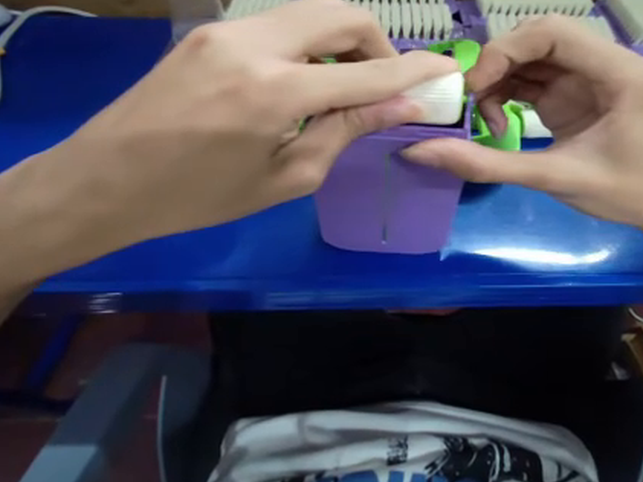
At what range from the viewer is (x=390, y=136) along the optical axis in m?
0.187

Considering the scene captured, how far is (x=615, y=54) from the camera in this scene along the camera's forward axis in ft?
0.457

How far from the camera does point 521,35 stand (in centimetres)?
14.5

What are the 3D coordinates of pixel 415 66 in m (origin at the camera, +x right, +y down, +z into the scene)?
(0.033, -0.083, 0.158)

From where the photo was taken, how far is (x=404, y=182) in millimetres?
218

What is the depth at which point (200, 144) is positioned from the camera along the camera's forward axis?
138 millimetres

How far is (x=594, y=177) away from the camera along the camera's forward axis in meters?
0.167

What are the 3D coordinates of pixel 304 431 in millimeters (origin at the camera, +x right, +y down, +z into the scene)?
(-8, 208, 458)

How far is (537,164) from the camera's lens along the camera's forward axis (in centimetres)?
16.9

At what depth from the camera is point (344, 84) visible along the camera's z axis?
14.1 centimetres

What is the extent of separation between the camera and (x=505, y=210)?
0.367 metres
